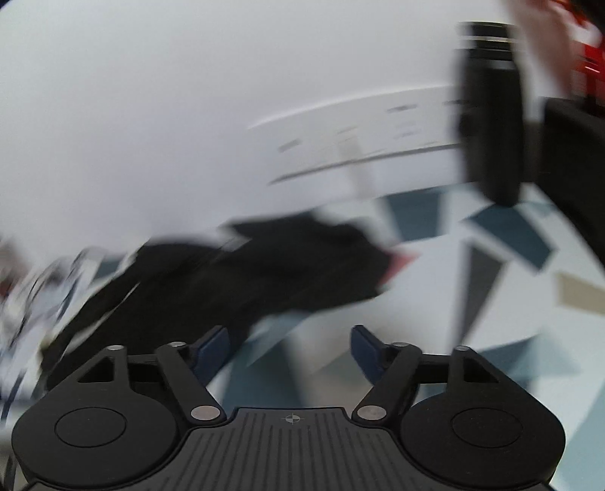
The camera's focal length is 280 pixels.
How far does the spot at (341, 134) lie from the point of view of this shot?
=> The spot at (341, 134) sits 14.7 inches from the camera.
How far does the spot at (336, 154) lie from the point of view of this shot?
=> The spot at (336, 154) sits 15.6 inches from the camera.
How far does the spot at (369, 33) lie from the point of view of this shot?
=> The spot at (369, 33) sits 10.7 inches from the camera.
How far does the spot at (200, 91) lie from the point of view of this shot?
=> The spot at (200, 91) sits 13.8 inches from the camera.
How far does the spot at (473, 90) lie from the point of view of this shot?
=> The spot at (473, 90) sits 9.5 inches from the camera.
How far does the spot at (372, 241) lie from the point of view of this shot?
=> The spot at (372, 241) sits 11.9 inches from the camera.
